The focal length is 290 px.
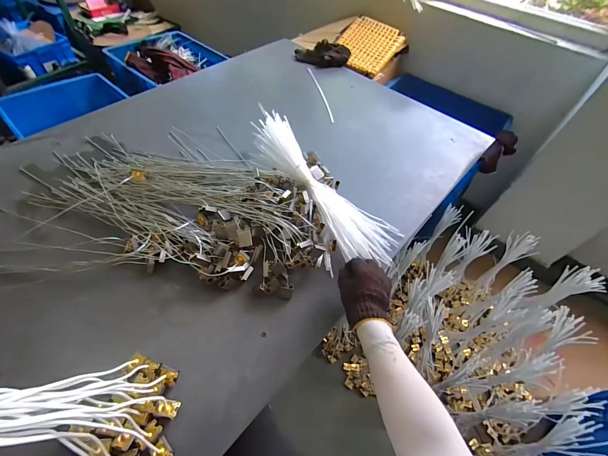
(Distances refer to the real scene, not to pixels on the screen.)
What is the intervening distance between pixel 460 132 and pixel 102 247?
110.5cm

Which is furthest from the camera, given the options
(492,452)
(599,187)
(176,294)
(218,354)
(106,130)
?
(599,187)

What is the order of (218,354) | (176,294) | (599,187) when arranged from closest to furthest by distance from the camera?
(218,354)
(176,294)
(599,187)

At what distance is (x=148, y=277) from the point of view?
61.4 centimetres

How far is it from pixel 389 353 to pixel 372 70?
1.209m

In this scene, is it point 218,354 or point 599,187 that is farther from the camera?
point 599,187

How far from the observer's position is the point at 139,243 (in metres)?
0.625

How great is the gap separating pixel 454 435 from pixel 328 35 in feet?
5.136

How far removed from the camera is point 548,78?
3.976ft

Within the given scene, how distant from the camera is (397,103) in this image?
110.3 cm

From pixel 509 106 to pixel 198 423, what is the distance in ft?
5.455

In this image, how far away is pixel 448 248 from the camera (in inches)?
45.45

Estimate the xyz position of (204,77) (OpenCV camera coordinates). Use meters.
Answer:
(-0.424, -0.645, 1.261)

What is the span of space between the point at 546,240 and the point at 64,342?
194.2cm

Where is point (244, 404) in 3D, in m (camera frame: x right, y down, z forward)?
(-0.103, 0.304, 0.508)

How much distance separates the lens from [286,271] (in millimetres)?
612

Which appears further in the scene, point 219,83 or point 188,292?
point 219,83

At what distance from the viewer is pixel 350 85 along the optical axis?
1189 millimetres

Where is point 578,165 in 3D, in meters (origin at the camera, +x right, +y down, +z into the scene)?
(1.183, -0.271, 1.271)

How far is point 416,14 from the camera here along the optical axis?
1.345m

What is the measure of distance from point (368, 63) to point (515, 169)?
84.0 centimetres

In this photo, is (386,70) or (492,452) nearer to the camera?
(492,452)

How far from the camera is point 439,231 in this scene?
1214 mm
